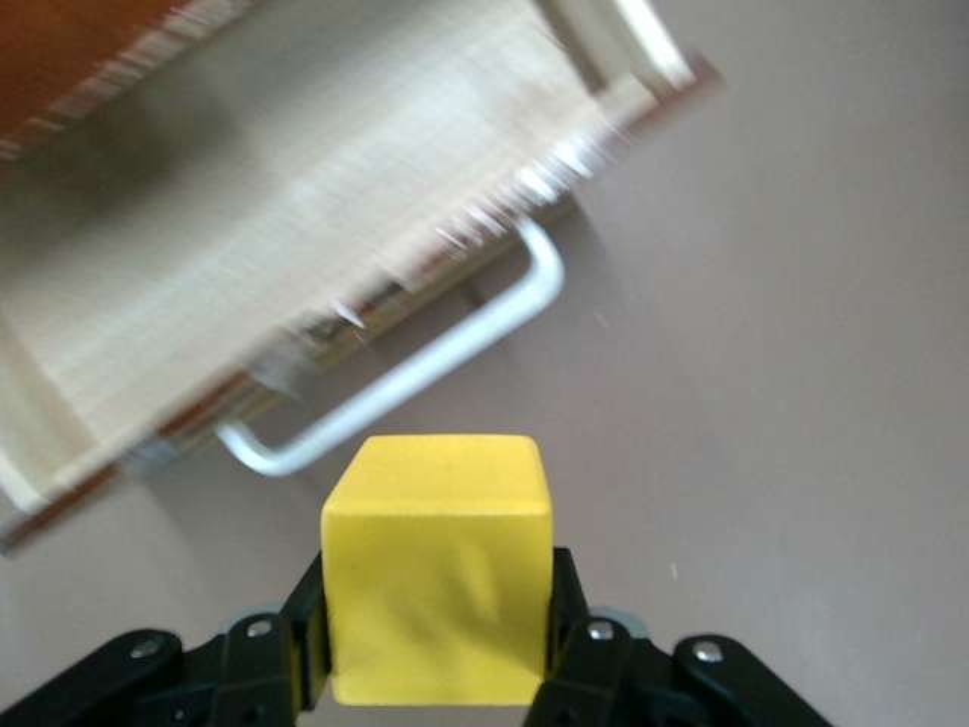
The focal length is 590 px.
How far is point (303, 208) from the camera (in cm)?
28.2
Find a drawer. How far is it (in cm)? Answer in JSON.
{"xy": [220, 234], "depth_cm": 28.2}
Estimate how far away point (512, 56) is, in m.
0.278
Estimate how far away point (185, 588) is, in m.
0.421
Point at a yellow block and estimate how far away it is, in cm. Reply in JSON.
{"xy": [435, 521], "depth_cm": 12.9}
